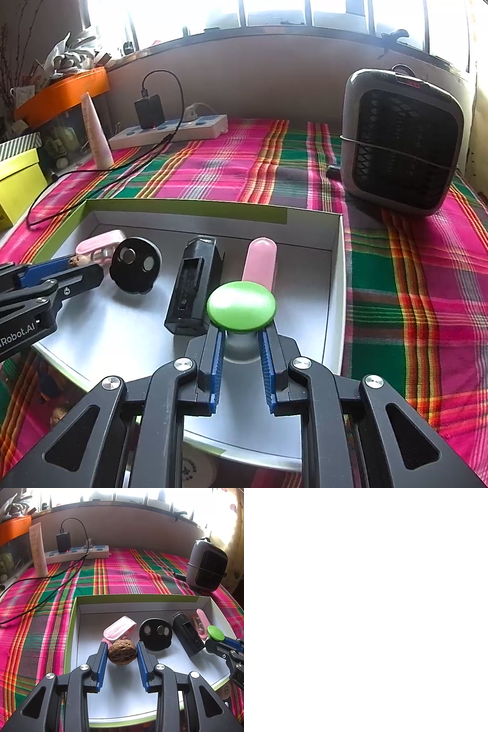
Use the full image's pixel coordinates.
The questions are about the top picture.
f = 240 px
Would the green-capped knob at column 241, row 307 make it through a 20 mm-wide passage?
No.
Tell me the distance between the grey fan heater at column 400, row 141 and the green-capped knob at column 241, row 307. Use millimetres. Just the number.
185
In terms of depth, which comes first from the camera: the grey fan heater at column 400, row 141 or the green-capped knob at column 241, row 307?
green-capped knob
